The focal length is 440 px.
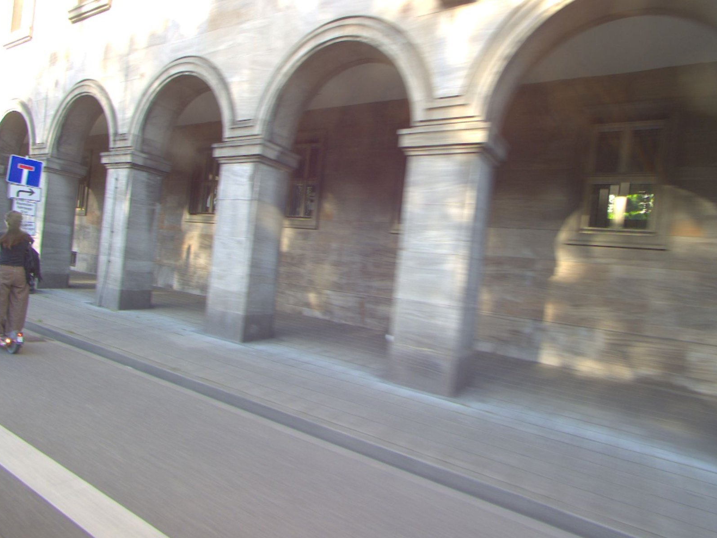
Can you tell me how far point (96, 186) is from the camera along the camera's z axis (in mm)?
16711

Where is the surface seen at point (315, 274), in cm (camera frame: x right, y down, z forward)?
(-104, 14, 1089)

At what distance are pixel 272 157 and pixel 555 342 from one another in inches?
229

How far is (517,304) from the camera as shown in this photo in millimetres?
8206

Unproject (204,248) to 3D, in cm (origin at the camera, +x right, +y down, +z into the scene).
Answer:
(-453, -58, 1325)

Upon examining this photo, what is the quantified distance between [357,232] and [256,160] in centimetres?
353

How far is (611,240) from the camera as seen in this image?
741 centimetres

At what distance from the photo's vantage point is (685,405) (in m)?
5.91

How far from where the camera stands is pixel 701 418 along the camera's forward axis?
5346 millimetres

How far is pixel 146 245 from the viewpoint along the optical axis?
9.63 meters

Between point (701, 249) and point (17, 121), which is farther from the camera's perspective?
point (17, 121)

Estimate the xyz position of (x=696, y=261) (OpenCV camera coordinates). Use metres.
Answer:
(5.32, -0.11, 6.77)

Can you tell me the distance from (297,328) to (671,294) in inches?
265

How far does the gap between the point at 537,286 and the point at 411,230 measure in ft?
11.9

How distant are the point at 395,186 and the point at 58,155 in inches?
332

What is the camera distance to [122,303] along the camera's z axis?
929cm

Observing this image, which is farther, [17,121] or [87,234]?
[87,234]

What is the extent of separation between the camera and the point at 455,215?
212 inches

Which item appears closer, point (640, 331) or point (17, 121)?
point (640, 331)

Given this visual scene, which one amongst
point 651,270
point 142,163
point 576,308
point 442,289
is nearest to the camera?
point 442,289

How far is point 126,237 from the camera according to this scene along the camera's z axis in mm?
9267

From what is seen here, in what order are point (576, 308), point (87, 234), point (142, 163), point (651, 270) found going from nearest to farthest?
point (651, 270), point (576, 308), point (142, 163), point (87, 234)

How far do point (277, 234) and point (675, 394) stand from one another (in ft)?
22.3
